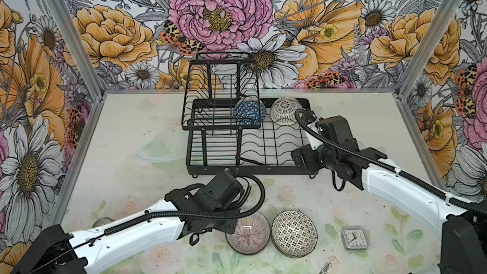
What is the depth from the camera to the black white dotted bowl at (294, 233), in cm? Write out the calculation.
Real span ≈ 12.0 cm
Opposite edges: (294, 209), (294, 257)
Span in the image = 257 − 209 = 48 px
Focal length ≈ 320 px
Distance from the camera = focal length × real span ÷ span in the image = 320 × 12.0 ÷ 48 = 80.0 cm
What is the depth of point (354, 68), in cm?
120.7
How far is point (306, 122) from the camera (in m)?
0.801
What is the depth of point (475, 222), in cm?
48.8
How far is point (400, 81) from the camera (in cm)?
126.0
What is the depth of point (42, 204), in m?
0.933
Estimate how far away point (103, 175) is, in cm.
100.6
